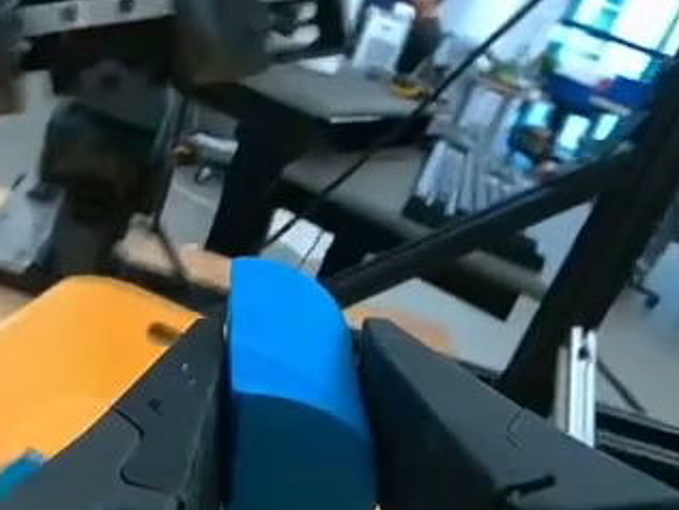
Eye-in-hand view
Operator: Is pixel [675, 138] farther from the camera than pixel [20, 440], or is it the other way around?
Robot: pixel [675, 138]
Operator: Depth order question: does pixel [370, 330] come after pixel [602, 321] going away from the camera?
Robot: no
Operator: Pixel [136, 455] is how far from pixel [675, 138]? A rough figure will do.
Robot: approx. 20 inches
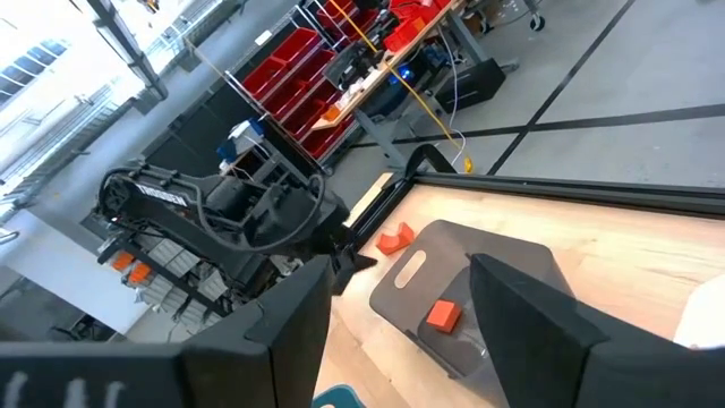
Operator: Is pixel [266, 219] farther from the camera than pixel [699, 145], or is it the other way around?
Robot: pixel [699, 145]
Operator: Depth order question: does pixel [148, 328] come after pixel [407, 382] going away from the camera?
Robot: yes
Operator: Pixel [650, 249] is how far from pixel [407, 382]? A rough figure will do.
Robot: approx. 11 inches
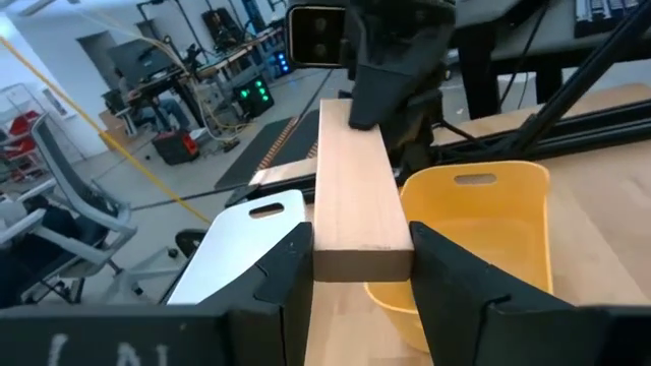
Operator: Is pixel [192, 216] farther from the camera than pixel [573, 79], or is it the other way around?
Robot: pixel [192, 216]
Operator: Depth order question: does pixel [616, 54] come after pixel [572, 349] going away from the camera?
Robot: yes
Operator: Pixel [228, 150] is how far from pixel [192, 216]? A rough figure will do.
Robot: approx. 46 inches
